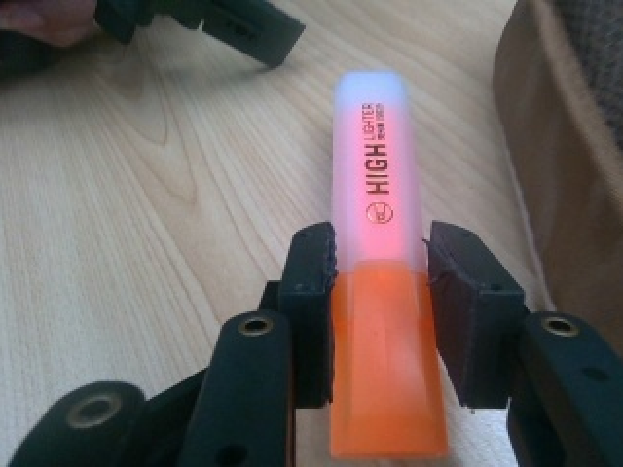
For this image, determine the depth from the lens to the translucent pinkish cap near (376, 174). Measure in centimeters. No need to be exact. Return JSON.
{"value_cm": 12}
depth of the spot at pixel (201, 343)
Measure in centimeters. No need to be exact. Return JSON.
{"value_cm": 13}
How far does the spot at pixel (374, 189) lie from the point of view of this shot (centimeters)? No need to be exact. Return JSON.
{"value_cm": 11}
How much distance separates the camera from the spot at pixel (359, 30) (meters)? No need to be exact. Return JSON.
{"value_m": 0.22}
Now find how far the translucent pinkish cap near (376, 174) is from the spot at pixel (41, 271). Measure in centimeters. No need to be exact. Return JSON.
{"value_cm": 12}
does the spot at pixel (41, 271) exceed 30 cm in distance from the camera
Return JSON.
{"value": false}
